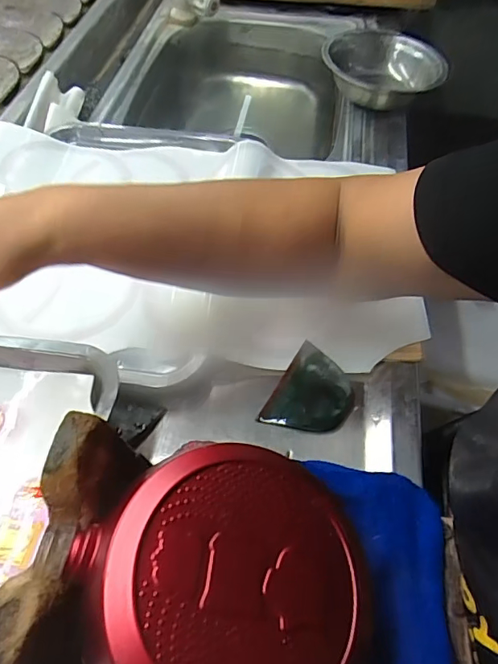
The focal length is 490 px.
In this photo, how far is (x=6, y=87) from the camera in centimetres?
64.2

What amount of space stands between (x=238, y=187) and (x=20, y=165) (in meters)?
0.353

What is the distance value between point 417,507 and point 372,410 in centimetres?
11.1

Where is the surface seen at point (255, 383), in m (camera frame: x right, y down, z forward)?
(0.006, 0.045, 0.425)

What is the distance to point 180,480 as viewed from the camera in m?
0.237

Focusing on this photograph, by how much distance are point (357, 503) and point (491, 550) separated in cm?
8.5

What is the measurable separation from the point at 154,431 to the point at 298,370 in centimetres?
12.9

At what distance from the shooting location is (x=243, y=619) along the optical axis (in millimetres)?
213

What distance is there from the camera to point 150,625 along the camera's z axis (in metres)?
0.198

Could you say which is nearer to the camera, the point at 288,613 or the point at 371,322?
the point at 288,613

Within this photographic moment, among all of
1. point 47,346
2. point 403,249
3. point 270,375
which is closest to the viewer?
point 403,249

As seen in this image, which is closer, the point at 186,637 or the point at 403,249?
the point at 186,637

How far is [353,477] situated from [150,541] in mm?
151

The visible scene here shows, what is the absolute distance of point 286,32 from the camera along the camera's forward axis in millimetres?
885

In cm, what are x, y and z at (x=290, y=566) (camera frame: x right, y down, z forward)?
(2.0, 11.3, 23.5)

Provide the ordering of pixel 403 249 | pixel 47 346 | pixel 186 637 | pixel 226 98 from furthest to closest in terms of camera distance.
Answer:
pixel 226 98, pixel 47 346, pixel 403 249, pixel 186 637

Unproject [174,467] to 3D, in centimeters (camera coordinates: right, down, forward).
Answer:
(-3.7, 6.7, 24.2)

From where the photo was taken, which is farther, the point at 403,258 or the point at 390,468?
the point at 390,468

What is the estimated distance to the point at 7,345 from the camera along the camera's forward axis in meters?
0.365

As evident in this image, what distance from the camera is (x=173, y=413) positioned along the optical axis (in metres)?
0.409

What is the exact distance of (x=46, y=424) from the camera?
33.3 cm

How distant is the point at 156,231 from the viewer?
29.9 cm

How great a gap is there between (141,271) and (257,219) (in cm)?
8.3
